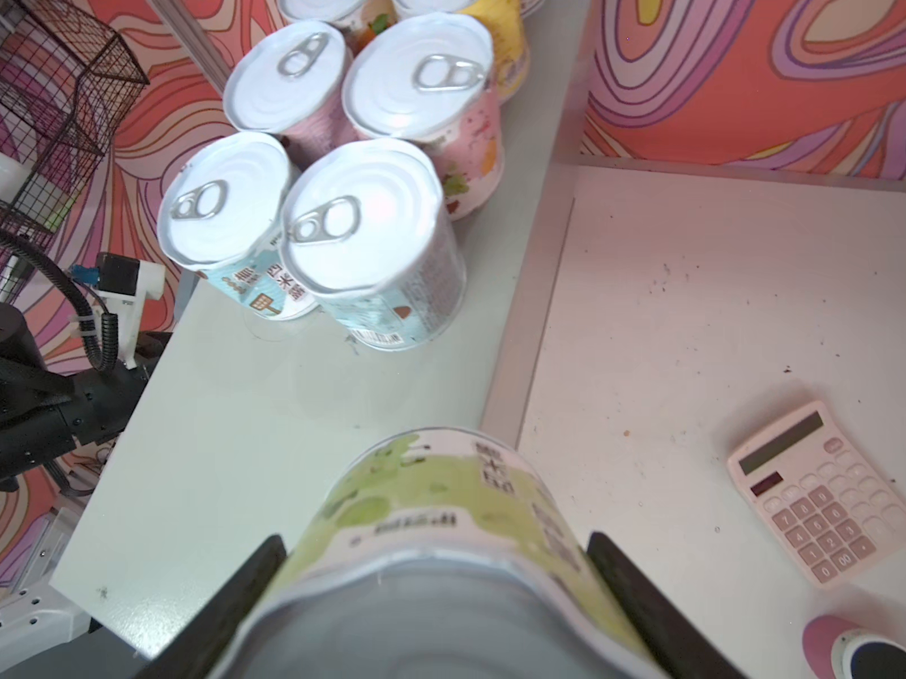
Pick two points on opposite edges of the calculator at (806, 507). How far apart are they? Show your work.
Real size ≈ 12.1 cm
Opposite edges: (772, 533), (867, 461)
Size in the image = √((867 - 772)² + (533 - 461)²) = 119 px
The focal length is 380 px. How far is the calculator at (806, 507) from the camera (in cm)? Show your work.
Depth = focal length · real size / size in the image = 380 · 12.1 / 119 = 38.6 cm
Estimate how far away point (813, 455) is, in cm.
40.4
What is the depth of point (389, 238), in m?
0.156
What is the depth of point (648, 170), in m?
0.596
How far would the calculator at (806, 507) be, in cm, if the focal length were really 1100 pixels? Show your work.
Depth = focal length · real size / size in the image = 1100 · 12.1 / 119 = 111.8 cm
